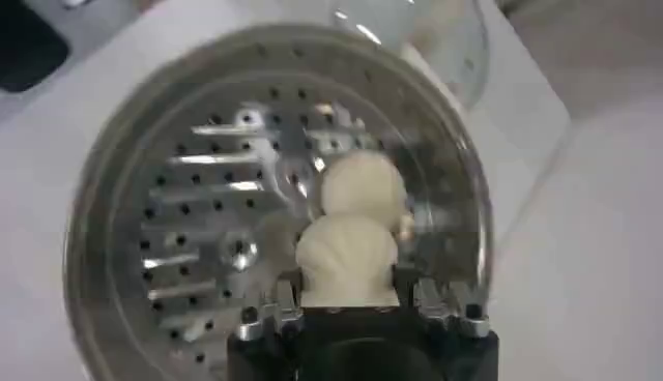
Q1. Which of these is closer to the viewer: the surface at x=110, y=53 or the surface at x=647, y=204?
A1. The surface at x=110, y=53.

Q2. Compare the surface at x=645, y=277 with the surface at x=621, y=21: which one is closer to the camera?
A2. The surface at x=645, y=277.

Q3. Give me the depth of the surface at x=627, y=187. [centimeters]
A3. 47 cm.

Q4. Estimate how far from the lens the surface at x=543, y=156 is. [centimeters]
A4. 63 cm.

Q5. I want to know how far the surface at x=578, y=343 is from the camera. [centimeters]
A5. 39 cm.

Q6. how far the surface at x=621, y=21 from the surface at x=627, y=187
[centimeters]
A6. 50 cm.

